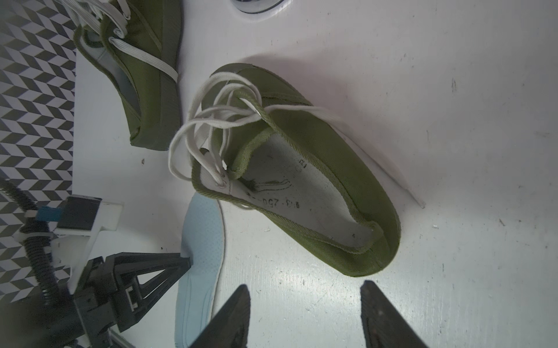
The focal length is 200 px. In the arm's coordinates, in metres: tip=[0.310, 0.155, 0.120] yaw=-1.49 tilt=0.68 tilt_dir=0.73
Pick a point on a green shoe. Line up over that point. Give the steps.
Green shoe: pixel (295, 174)
Going straight down, the gripper lands at: (326, 256)
Offset right in the picture ≈ -0.044 m
Offset up in the picture ≈ 0.062 m
Picture right, in the arm's axes = (cos(yaw), sin(yaw)) = (cos(-1.49), sin(-1.49)) = (0.081, -0.997)
Picture up, in the arm's axes = (-sin(yaw), cos(yaw)) = (0.997, 0.081)
Move = offset right × picture right + offset up × picture up = -0.044 × (0.081, -0.997) + 0.062 × (0.997, 0.081) = (0.058, 0.049) m
New position = tip + move = (0.310, 0.155) + (0.058, 0.049) = (0.368, 0.204) m
Length of the move = √(0.058² + 0.049²) = 0.076 m
Lined up already (within 0.02 m)? 0.076 ≥ 0.02, so no
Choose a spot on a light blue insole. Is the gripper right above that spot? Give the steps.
Light blue insole: pixel (202, 230)
Going straight down, the gripper lands at: (326, 256)
Offset right in the picture ≈ -0.186 m
Offset up in the picture ≈ -0.006 m, after correcting for the viewing angle (in raw pixels, the point is above the landing spot)
Picture right, in the arm's axes = (cos(yaw), sin(yaw)) = (cos(-1.49), sin(-1.49)) = (0.081, -0.997)
Picture up, in the arm's axes = (-sin(yaw), cos(yaw)) = (0.997, 0.081)
Move = offset right × picture right + offset up × picture up = -0.186 × (0.081, -0.997) + (-0.006) × (0.997, 0.081) = (-0.021, 0.185) m
New position = tip + move = (0.310, 0.155) + (-0.021, 0.185) = (0.289, 0.340) m
Length of the move = √((-0.021)² + 0.185²) = 0.186 m
Lined up (within 0.02 m)? 0.186 ≥ 0.02, so no
